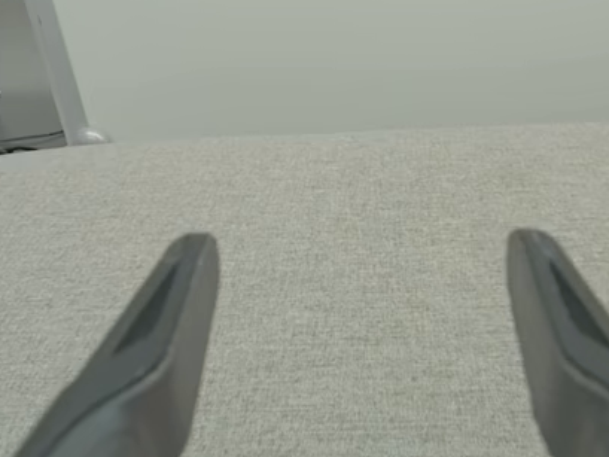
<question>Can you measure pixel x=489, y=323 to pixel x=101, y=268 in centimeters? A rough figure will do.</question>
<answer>17</answer>
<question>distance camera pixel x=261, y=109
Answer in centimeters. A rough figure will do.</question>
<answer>62</answer>
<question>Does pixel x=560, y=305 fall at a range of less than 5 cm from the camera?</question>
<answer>No</answer>
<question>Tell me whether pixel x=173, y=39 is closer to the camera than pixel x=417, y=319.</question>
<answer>No</answer>
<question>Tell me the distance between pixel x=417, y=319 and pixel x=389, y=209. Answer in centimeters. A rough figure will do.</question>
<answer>8</answer>
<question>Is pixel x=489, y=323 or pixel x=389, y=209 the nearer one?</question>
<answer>pixel x=489, y=323</answer>
